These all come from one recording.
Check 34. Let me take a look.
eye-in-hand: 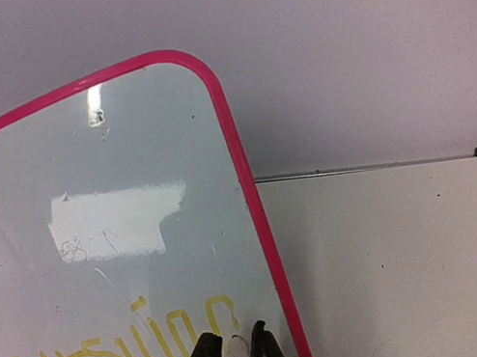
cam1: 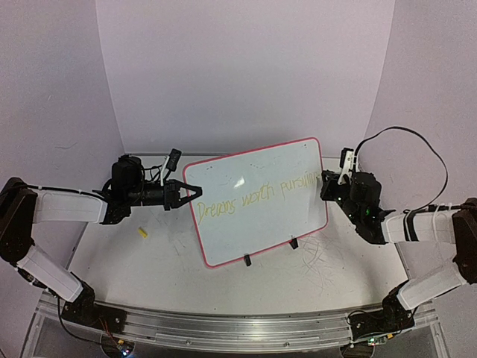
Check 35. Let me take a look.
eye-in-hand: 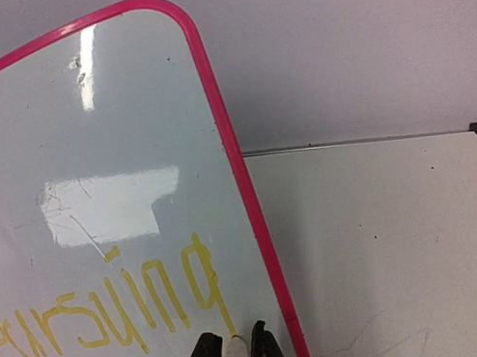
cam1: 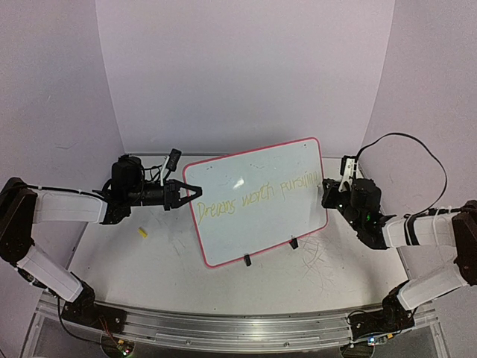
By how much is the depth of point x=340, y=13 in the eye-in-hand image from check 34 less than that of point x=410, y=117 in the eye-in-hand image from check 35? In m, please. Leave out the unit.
0.084
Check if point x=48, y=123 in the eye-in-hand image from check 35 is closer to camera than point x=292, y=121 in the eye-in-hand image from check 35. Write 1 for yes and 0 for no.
1
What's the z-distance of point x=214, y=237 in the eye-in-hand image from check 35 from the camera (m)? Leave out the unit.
0.127
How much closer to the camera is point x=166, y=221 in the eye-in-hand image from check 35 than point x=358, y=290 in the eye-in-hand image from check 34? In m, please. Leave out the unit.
0.192
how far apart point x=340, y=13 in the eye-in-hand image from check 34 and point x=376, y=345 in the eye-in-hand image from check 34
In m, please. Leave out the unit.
0.388
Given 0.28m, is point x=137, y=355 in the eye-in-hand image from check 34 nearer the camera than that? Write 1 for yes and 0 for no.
1
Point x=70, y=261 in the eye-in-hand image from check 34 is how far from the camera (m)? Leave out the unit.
0.128
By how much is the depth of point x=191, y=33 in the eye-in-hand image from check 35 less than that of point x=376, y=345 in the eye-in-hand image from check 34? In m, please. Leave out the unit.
0.139
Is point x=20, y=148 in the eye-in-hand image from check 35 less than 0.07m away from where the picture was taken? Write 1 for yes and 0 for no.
0
